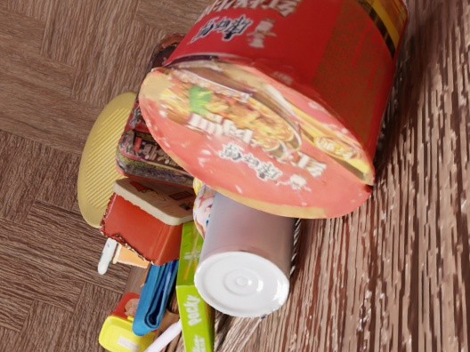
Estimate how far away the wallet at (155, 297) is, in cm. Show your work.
Edges: (166, 262), (141, 336)
Actual span: about 10.1 cm
Span in the image = sqrt((166 - 141)^2 + (336 - 262)^2) = 78 px
Focal length: about 820 px
Distance from the camera = focal length * actual span / span in the image = 820 * 10.1 / 78 = 106.2 cm
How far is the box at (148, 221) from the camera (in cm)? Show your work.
Edges: (111, 196), (191, 224)
Actual span: about 9.5 cm
Span in the image = sqrt((191 - 111)^2 + (224 - 196)^2) = 85 px
Distance from the camera = focal length * actual span / span in the image = 820 * 9.5 / 85 = 91.6 cm
